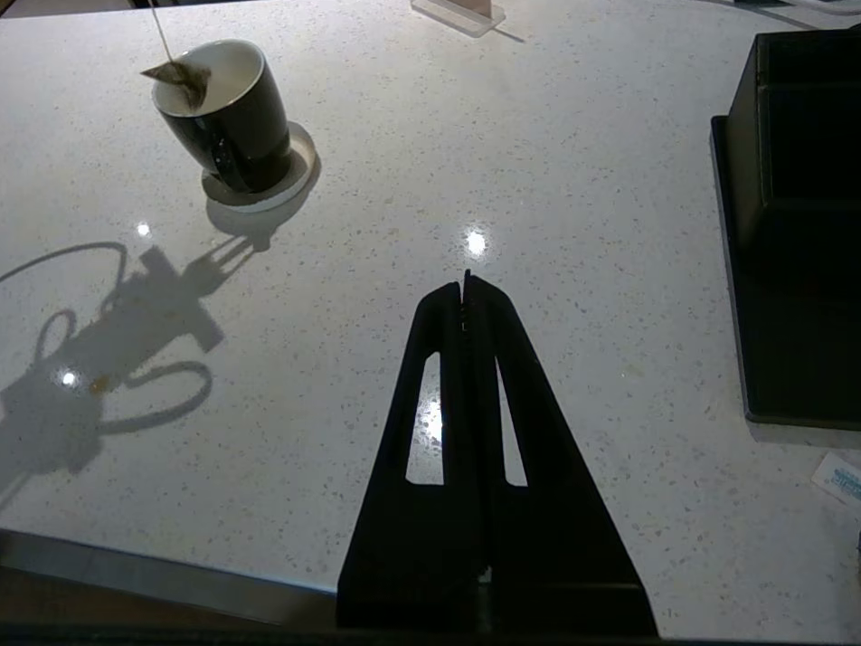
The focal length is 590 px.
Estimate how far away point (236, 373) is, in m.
0.41
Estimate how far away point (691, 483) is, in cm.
32.1
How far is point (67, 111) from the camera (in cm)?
59.3
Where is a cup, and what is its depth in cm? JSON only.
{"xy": [234, 131], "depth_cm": 42.4}
